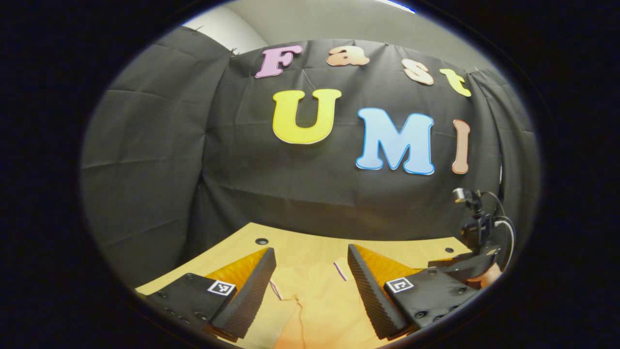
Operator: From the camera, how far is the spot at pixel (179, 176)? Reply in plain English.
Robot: About 706 millimetres from the camera.
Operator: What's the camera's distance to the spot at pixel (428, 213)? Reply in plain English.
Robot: Looks like 593 millimetres.
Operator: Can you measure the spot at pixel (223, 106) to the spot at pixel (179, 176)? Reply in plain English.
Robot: I'd say 621 millimetres.
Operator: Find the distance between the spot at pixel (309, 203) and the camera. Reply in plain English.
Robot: Estimated at 721 millimetres.
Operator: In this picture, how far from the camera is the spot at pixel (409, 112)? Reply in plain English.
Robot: 616 millimetres or so.
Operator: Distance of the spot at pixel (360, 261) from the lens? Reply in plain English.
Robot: 108 millimetres, roughly.
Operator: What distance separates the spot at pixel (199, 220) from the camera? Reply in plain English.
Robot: Roughly 852 millimetres from the viewpoint.
